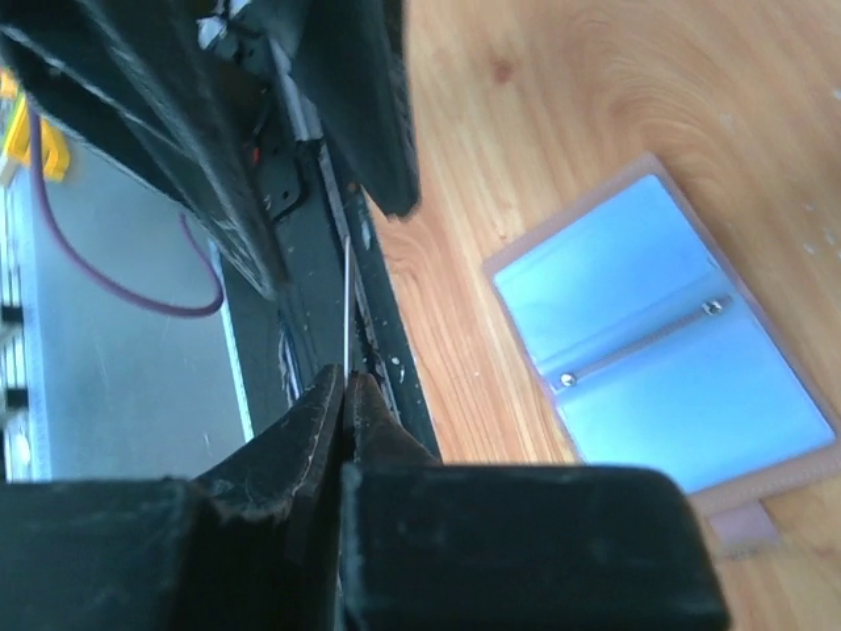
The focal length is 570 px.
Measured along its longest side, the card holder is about 15.8 cm.
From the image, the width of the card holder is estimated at 10.1 cm.
